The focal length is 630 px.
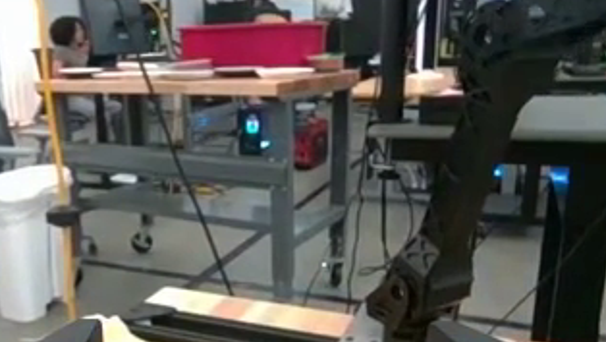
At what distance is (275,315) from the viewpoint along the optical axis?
0.875 metres

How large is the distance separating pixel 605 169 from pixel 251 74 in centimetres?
164.4

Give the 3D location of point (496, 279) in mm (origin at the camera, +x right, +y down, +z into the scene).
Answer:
(994, 570, 3364)

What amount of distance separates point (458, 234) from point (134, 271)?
286.1 cm

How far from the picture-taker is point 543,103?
1.490 meters

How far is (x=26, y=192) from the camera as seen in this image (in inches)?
101.80

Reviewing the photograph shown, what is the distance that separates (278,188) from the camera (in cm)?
250.6

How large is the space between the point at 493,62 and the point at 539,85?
0.049 meters

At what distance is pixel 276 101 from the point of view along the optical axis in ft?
8.053

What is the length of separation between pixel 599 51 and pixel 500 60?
0.069 m

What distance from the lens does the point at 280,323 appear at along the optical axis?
2.797 feet

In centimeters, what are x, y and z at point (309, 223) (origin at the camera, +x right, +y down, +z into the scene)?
(2.2, 23.3, 277.6)

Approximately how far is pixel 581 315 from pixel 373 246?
87.74 inches

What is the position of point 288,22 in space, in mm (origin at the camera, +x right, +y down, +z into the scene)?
(-73, -620, 2740)

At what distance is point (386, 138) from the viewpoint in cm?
123.5

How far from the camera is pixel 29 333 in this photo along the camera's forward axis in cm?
258.3

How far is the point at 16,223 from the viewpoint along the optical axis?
8.409 ft
